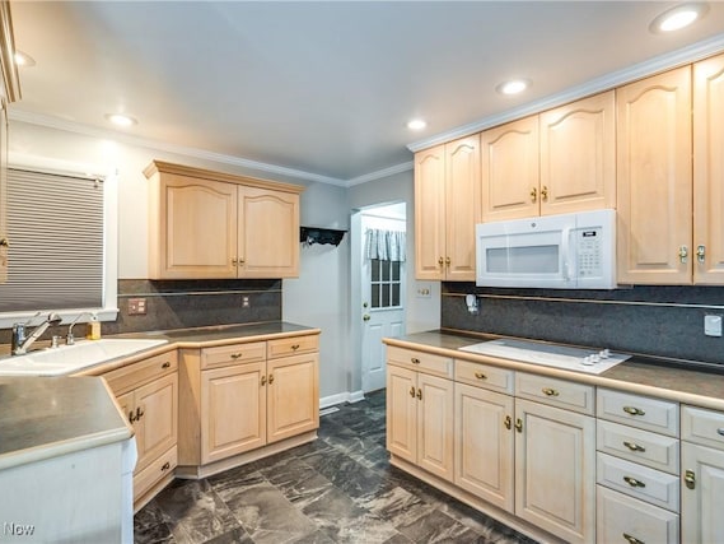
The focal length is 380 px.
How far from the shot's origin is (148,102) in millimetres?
2351

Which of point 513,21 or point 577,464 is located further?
point 577,464

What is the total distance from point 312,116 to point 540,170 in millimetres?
1473

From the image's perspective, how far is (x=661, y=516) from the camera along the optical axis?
61.8 inches

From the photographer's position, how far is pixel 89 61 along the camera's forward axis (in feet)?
6.24

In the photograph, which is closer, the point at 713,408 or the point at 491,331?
the point at 713,408

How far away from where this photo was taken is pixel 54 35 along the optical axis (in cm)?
169

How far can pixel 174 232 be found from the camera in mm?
2855

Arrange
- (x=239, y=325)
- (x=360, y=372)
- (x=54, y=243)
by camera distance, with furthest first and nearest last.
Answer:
(x=360, y=372), (x=239, y=325), (x=54, y=243)

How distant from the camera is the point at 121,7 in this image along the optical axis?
4.95 ft

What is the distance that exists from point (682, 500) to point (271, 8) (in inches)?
100

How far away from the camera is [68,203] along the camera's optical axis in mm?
2656

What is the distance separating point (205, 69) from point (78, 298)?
182 centimetres

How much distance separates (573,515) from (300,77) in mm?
2588

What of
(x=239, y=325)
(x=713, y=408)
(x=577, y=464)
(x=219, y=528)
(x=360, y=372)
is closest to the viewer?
(x=713, y=408)

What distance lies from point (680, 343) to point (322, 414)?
298cm

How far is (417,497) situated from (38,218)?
9.91 feet

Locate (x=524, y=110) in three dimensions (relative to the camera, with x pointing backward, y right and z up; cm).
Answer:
(-234, 100, 99)

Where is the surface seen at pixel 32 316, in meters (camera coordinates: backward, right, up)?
(-2.48, -2.08, -0.28)

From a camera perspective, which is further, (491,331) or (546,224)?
(491,331)

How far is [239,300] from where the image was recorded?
3.47 metres

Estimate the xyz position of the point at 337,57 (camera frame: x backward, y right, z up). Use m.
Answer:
(-1.84, -0.11, 1.02)

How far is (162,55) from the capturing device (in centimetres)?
184
